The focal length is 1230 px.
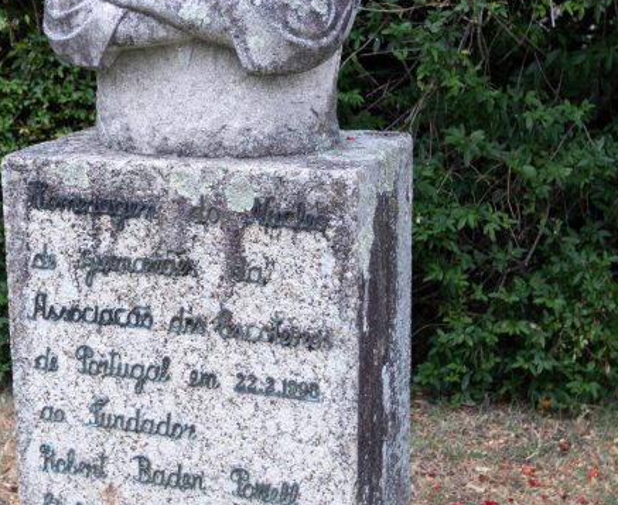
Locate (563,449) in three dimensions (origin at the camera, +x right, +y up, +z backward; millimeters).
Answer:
(951, -732, -4797)

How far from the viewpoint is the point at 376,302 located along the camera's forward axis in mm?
3021

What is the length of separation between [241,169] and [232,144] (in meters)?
0.11

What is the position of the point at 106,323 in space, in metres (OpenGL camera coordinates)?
(-0.50, -0.17, -3.05)

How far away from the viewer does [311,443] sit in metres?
2.97

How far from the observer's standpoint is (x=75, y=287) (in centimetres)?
305

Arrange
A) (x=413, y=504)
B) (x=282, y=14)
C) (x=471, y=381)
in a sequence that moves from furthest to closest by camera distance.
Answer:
(x=471, y=381) > (x=413, y=504) > (x=282, y=14)

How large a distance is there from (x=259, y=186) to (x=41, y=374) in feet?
2.53

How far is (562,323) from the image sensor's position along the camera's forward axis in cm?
495

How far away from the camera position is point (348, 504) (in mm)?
2983

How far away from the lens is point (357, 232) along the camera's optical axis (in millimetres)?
2844

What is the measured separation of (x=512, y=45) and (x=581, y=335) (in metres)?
1.17

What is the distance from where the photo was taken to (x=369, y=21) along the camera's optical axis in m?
4.66

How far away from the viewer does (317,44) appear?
2838 millimetres

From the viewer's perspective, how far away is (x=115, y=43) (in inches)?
113

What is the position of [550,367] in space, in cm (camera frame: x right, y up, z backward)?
(94, -44, -496)

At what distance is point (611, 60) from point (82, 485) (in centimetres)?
274

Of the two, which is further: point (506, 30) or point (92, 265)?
point (506, 30)

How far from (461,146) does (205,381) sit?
2022 millimetres

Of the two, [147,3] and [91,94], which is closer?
[147,3]

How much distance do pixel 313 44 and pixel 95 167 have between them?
608 millimetres

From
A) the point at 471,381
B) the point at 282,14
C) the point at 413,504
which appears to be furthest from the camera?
the point at 471,381

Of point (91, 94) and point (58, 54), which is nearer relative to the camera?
point (58, 54)
